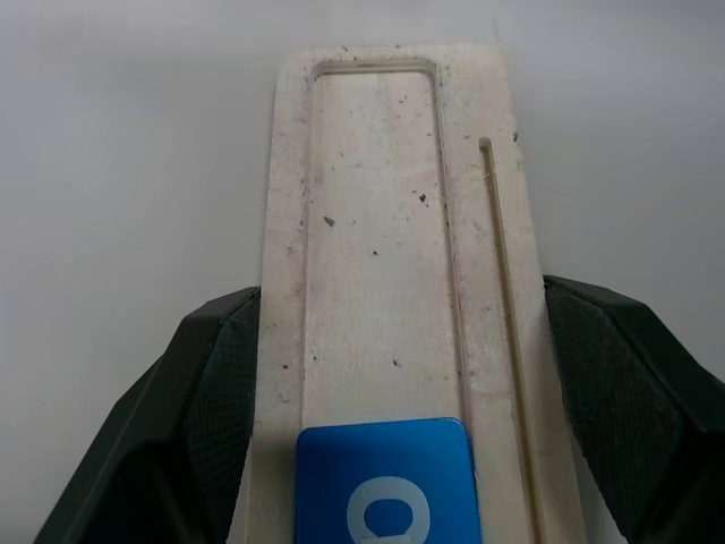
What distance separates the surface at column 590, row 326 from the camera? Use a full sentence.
In this image, the depth of the surface at column 590, row 326 is roughly 7.9 centimetres.
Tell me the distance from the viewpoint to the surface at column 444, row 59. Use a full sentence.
The depth of the surface at column 444, row 59 is 11.5 centimetres.
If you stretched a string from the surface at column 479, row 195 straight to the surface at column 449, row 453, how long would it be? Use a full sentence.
As the crow flies, the surface at column 479, row 195 to the surface at column 449, row 453 is 5.6 centimetres.
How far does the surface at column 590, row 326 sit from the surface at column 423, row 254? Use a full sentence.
The actual distance between the surface at column 423, row 254 and the surface at column 590, row 326 is close to 3.6 centimetres.
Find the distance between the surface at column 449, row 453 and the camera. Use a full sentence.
The surface at column 449, row 453 has a depth from the camera of 8.1 centimetres.
